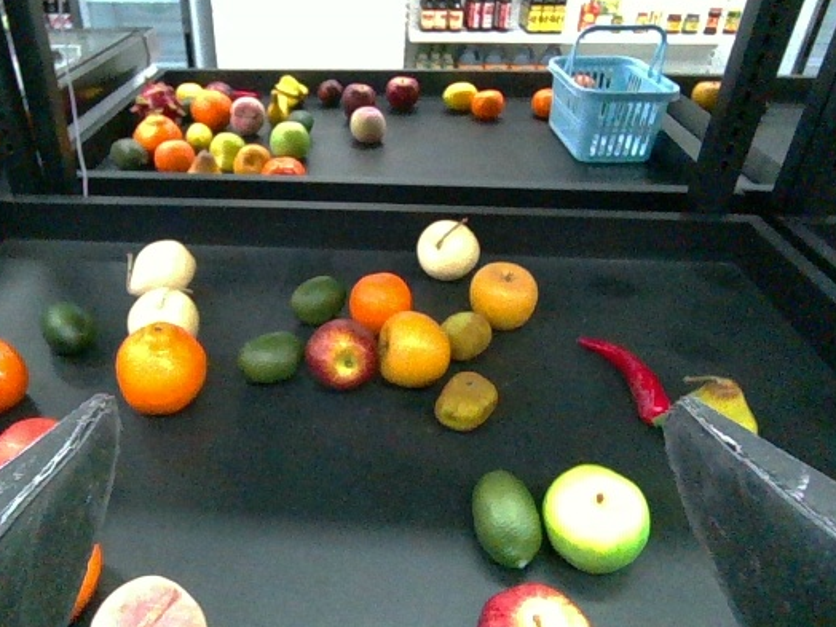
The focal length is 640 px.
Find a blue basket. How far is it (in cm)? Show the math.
Position in the image: (610, 122)
Opposite edges: (554, 94), (678, 94)
Size in the image = 678 - 554 = 124 px
Real size ≈ 28.2 cm
Distance = focal length × real size / size in the image = 640 × 28.2 / 124 = 145.5 cm
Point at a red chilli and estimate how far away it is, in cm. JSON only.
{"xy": [651, 401], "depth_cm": 69.6}
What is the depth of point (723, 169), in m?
1.015
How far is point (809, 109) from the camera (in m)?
1.008
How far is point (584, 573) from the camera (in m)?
0.540
